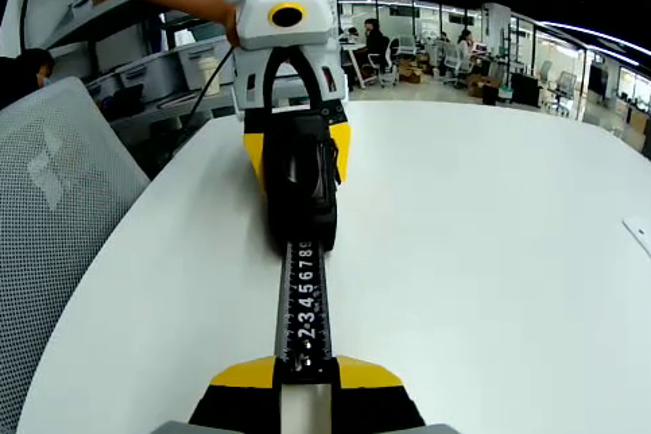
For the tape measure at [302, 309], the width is 2.5 centimetres.
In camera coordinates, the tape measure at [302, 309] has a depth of 14.4 centimetres.
